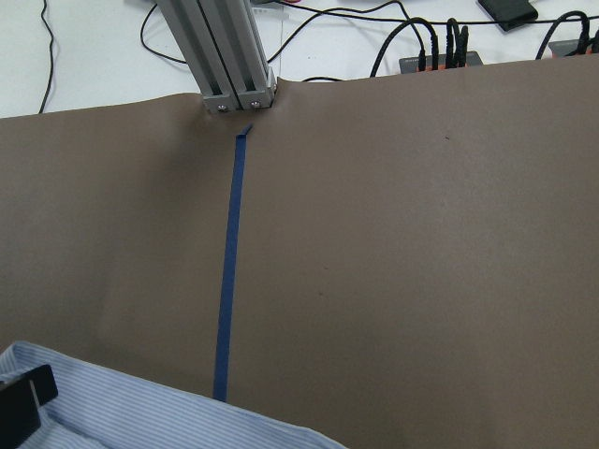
the spot at pixel column 571, row 430 depth: 265 millimeters
true distance the spot at pixel column 571, row 430 to the spot at pixel column 570, row 168: 194 millimeters
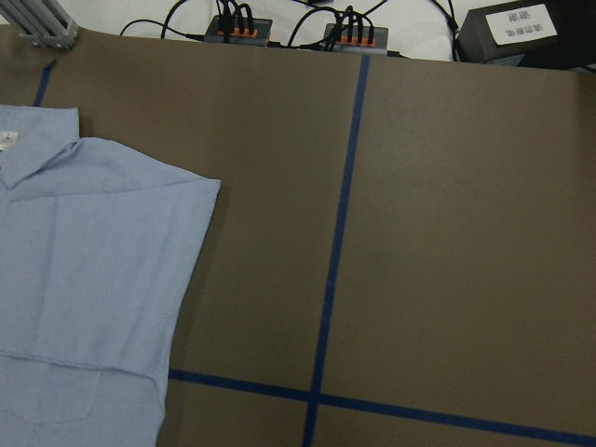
the spot at pixel column 95, row 413 depth: 440 millimeters
true distance the spot at pixel column 579, row 322 to the spot at pixel column 188, row 115: 485 millimeters
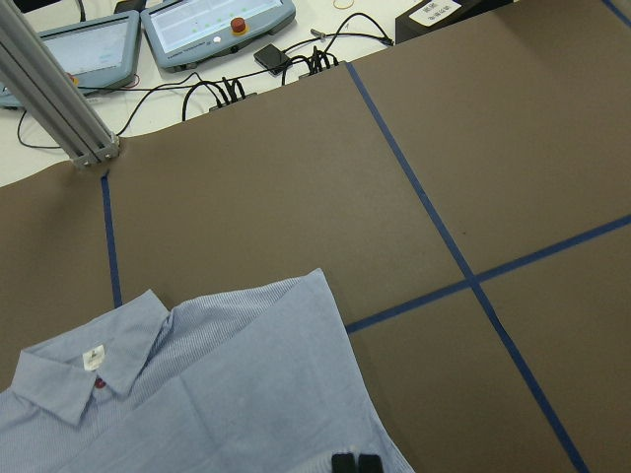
the spot at pixel column 599, row 442 depth: 408 millimeters
true distance the spot at pixel column 144, row 365 to the spot at pixel column 595, row 339: 472 millimeters
